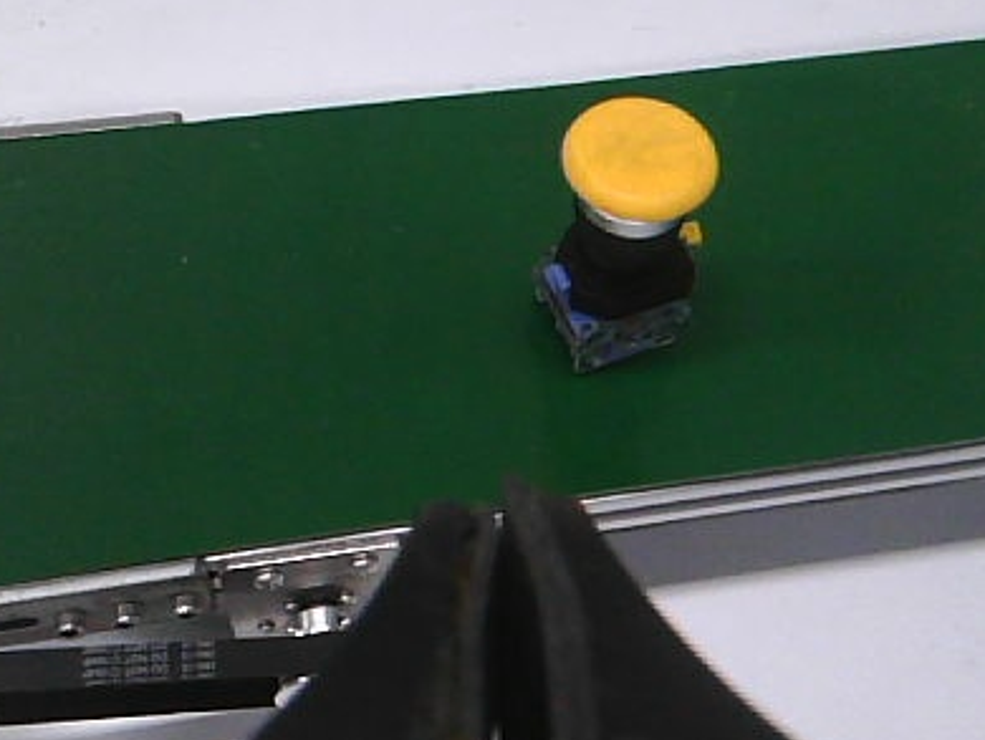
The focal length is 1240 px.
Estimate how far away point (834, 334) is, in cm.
36.1
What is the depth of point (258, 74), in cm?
50.2
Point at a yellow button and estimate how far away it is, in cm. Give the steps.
Position in the image: (637, 157)
Opposite edges: (564, 159), (716, 159)
Size in the image = 716 - 564 = 152 px
Real size: about 3.6 cm
Distance = focal length * real size / size in the image = 1240 * 3.6 / 152 = 29.4 cm
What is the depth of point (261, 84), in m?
0.50
